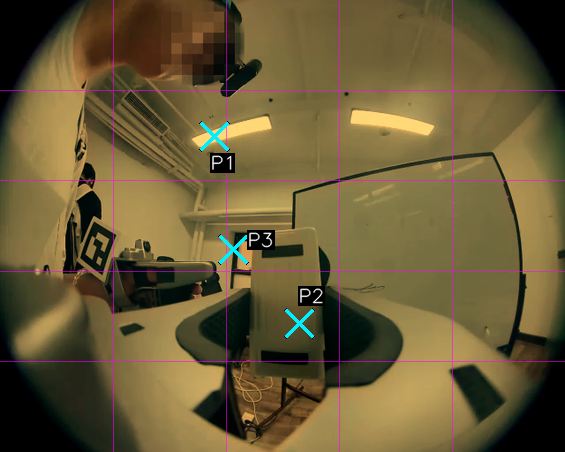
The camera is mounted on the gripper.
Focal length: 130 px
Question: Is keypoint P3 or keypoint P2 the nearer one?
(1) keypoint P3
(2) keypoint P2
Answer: 2

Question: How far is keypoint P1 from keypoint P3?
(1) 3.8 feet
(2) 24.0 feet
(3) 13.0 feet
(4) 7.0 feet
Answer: 4

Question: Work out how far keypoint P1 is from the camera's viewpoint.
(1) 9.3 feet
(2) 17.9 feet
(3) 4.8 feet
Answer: 3

